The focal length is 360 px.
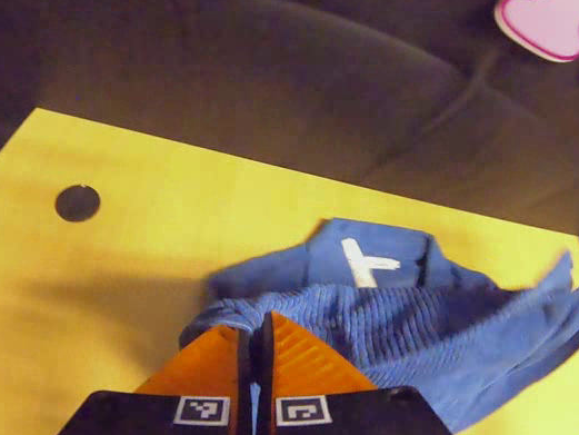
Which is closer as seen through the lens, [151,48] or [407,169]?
[151,48]

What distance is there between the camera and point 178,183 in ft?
1.42

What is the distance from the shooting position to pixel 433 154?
418mm

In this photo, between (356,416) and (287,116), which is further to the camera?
(287,116)

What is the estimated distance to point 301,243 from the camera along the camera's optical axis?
44.5cm

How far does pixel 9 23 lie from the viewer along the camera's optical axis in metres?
0.23

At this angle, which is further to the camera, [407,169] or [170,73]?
[407,169]

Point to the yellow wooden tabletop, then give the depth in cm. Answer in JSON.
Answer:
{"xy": [42, 318], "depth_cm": 31.4}

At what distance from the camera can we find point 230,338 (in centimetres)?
12.1

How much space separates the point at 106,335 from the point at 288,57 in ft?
1.24

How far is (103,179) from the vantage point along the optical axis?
404mm

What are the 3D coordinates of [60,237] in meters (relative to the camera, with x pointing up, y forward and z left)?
(-0.036, 0.362, 0.270)

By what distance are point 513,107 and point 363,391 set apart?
0.38 metres

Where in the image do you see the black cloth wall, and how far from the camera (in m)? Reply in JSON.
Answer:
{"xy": [165, 62], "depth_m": 0.303}

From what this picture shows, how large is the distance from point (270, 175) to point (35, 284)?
0.34 meters

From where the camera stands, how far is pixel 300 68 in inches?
12.26

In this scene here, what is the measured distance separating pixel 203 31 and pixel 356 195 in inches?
12.99

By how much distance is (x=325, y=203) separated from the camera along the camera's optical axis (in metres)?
0.49

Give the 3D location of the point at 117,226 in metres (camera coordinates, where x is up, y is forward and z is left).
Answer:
(-0.017, 0.390, 0.204)
